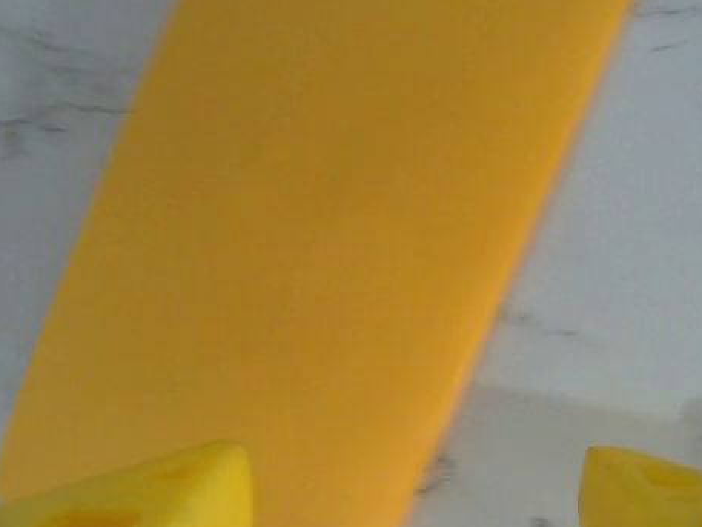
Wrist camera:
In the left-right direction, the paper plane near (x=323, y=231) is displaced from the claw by 0.021 meters left.
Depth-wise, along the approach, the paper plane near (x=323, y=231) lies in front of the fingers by 0.053 meters.
